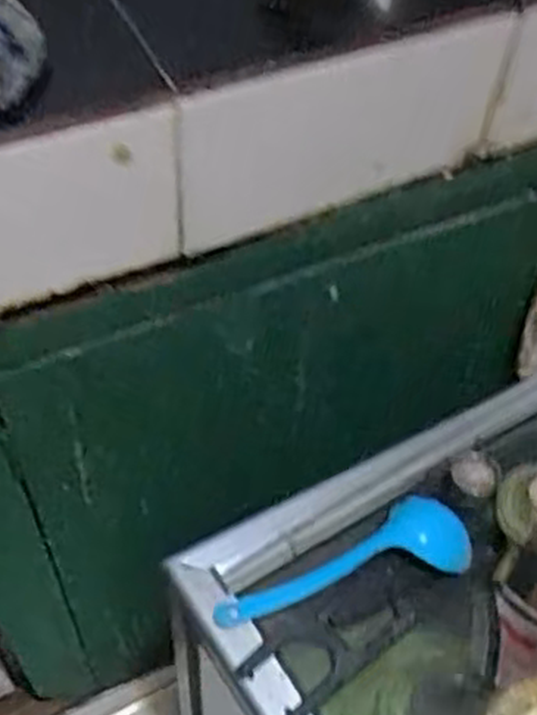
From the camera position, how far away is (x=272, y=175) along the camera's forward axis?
0.541 meters

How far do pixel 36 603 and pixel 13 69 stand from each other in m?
0.484

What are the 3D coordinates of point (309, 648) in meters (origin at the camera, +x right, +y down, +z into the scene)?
(0.026, 0.190, 0.588)

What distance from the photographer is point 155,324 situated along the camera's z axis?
0.586 meters

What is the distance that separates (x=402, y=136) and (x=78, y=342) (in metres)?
0.218

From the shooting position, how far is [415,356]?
29.29 inches

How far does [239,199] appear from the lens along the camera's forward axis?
542 millimetres

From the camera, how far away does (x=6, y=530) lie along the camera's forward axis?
665 millimetres

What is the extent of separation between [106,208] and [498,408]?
0.342m

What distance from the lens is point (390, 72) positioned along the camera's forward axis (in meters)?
0.515

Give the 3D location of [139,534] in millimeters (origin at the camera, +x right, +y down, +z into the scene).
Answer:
(-107, 149, 775)

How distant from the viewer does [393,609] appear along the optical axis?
59.9 centimetres

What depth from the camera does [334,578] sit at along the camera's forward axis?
0.608 m

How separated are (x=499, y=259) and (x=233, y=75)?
0.300 meters

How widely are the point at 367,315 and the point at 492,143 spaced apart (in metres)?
0.148

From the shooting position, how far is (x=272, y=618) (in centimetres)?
60.0

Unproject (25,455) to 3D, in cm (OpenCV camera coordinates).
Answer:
(-15.4, 6.6, 61.5)
